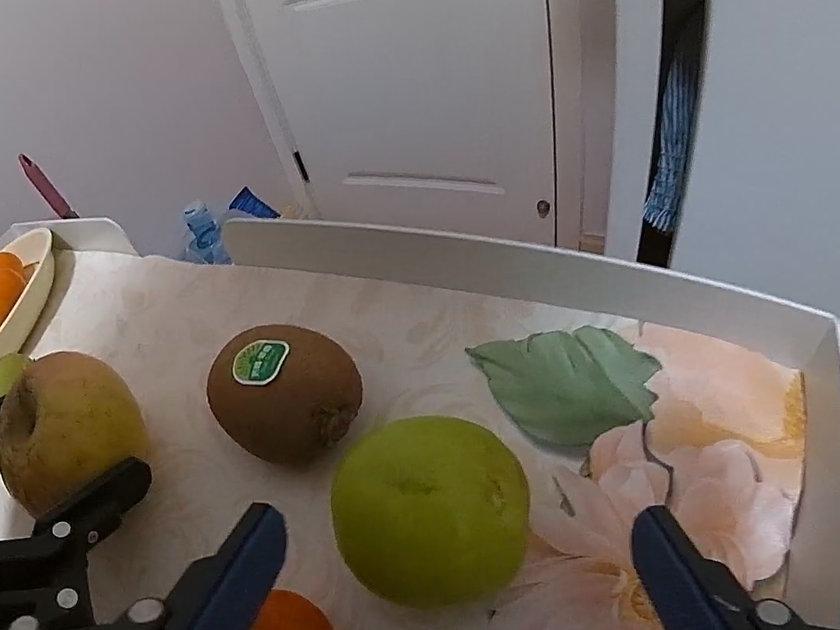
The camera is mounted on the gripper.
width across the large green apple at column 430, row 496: 4.8 cm
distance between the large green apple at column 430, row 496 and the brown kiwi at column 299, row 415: 6.1 cm
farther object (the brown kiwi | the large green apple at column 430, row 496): the brown kiwi
